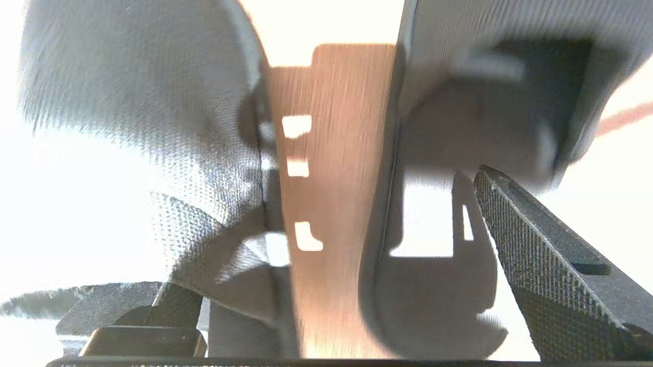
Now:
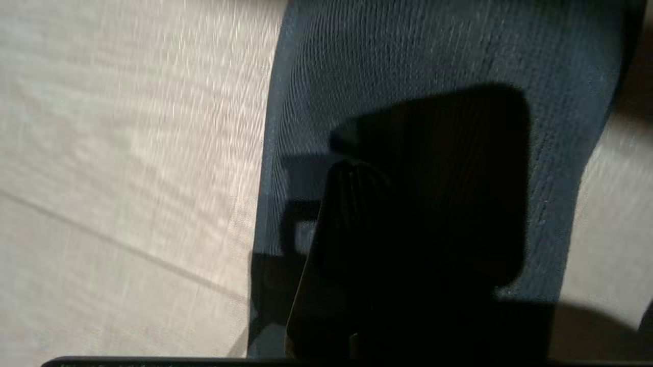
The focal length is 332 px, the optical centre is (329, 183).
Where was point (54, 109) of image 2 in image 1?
out of view
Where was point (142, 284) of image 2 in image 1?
out of view
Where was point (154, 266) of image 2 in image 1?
out of view
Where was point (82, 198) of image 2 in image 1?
out of view
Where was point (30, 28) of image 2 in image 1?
out of view
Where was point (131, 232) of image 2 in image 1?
out of view
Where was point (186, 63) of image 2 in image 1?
out of view
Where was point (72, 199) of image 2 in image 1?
out of view
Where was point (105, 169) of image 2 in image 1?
out of view
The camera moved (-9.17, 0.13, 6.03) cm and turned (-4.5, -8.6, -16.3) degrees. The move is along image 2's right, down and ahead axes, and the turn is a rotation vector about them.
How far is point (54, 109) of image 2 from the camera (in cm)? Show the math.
In image 1: out of view, so can't triangulate
Depth by eye ≈ 14.1 cm
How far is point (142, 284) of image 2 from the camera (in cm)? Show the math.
In image 1: out of view, so can't triangulate
Depth by eye ≈ 15.3 cm
